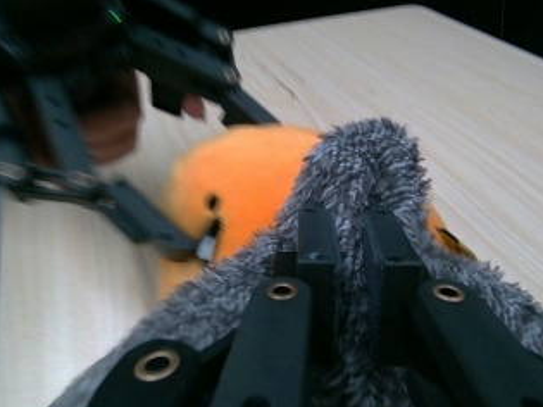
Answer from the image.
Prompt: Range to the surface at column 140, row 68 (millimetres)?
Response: 174mm

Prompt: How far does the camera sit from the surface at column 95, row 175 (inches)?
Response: 5.5in

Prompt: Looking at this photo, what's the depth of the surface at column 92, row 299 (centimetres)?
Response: 22.5cm

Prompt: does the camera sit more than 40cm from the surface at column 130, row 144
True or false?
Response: false

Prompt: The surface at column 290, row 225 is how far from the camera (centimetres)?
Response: 9.7cm

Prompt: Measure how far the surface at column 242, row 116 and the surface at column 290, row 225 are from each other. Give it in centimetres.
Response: 9.1cm

